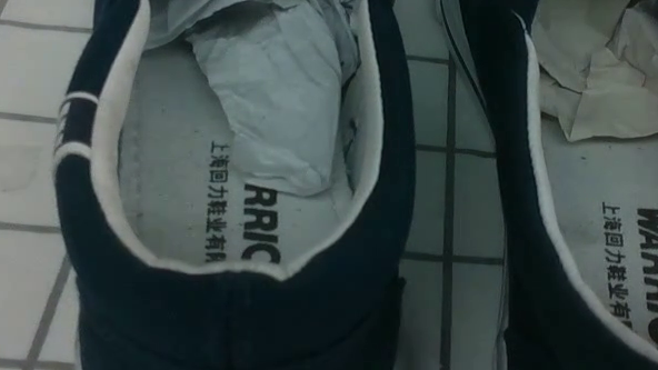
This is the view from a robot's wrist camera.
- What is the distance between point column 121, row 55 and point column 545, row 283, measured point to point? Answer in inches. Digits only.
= 4.1
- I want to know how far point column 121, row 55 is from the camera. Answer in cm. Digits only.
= 22.2
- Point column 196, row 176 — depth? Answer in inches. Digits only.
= 9.9
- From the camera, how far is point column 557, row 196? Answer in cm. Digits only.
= 25.3
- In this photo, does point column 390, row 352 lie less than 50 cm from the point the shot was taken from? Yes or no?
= Yes.
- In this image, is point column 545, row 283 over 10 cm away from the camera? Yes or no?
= Yes.
